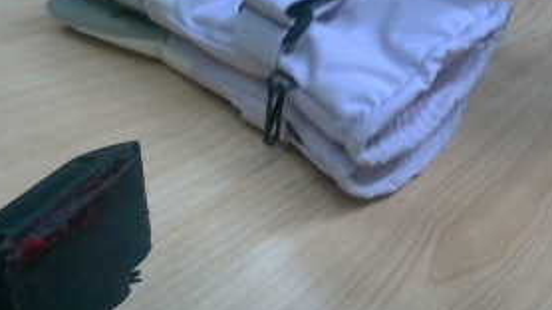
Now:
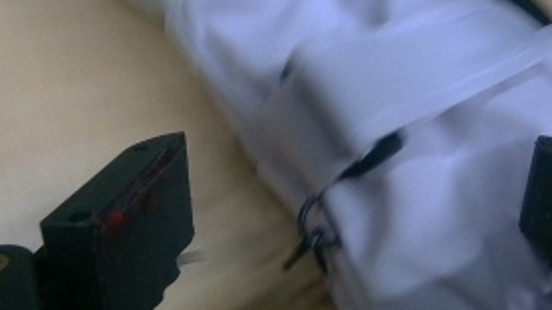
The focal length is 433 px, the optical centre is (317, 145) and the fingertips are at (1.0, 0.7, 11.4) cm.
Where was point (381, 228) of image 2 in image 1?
[313, 59]
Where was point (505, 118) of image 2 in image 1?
[374, 5]
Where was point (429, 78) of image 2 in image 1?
out of view
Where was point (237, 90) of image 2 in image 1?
[217, 45]
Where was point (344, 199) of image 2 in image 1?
[289, 60]
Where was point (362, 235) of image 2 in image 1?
[304, 70]
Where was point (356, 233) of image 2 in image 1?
[300, 71]
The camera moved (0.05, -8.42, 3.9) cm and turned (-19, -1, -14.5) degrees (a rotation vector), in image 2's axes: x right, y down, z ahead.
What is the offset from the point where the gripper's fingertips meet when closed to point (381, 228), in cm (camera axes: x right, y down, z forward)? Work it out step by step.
Same point in image 1: (313, 59)
Lens distortion: small
Without the rotation = (313, 59) rotated by (19, 1, 14.5) degrees = (365, -103)
Shift in y = -103 − 228 = -331 px
Pixels from centre = -103 − 145 = -248 px
Depth = (focal length × move down − pixels from centre × move ahead) / shift = (433 × (-8.42) − (-248) × 3.9) / (-331) = (-3645.86 − (-967.2)) / (-331) = -2678.66 / (-331) = 8.1 cm
Right of the camera = (x − centre x) × depth / focal length = (381 − 317) × 8.1 / 433 = 1.2 cm
Down from the camera = (y − centre y) × depth / focal length = (228 − 145) × 8.1 / 433 = 1.6 cm
From the fingertips = (right, down, depth) − fingertips = (1.2, 1.6, 8.1) − (1.0, 0.7, 11.4) = (0.2, 0.9, -3.3) cm
Would closing now pinch that exact spot? maybe
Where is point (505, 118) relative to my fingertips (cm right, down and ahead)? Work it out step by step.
Same point in image 1: (374, 5)
Lens distortion: small
Without the rotation = (374, 5) rotated by (19, 1, 14.5) degrees = (453, -154)
Shift in y = -154 − 118 = -272 px
Pixels from centre = -154 − 145 = -299 px
Depth = (focal length × move down − pixels from centre × move ahead) / shift = (433 × (-8.42) − (-299) × 3.9) / (-272) = (-3645.86 − (-1166.1)) / (-272) = -2479.76 / (-272) = 9.1 cm
Right of the camera = (x − centre x) × depth / focal length = (505 − 317) × 9.1 / 433 = 4.0 cm
Down from the camera = (y − centre y) × depth / focal length = (118 − 145) × 9.1 / 433 = -0.6 cm
From the fingertips = (right, down, depth) − fingertips = (4.0, -0.6, 9.1) − (1.0, 0.7, 11.4) = (3.0, -1.3, -2.3) cm
Would closing now pinch that exact spot? no
